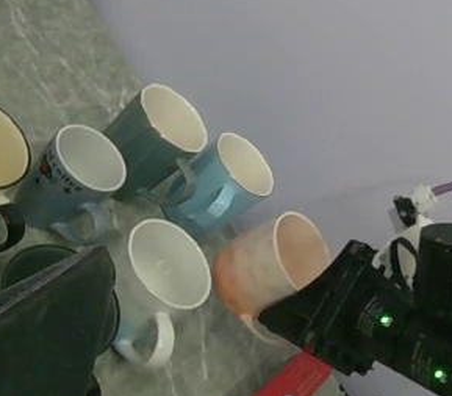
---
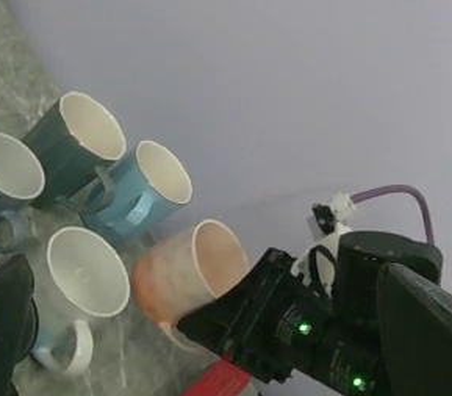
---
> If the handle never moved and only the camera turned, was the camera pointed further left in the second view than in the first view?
no
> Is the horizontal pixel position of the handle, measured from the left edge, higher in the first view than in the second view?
yes
